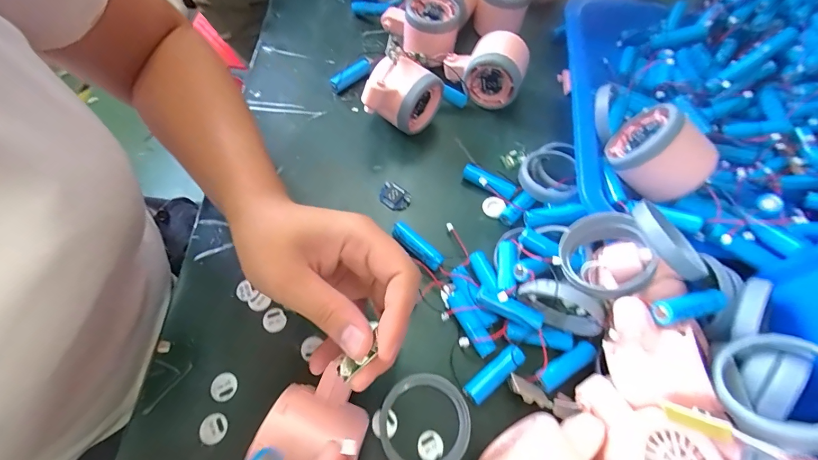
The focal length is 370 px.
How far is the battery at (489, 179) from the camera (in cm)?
33.6
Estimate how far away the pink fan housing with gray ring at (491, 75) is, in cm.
37.8
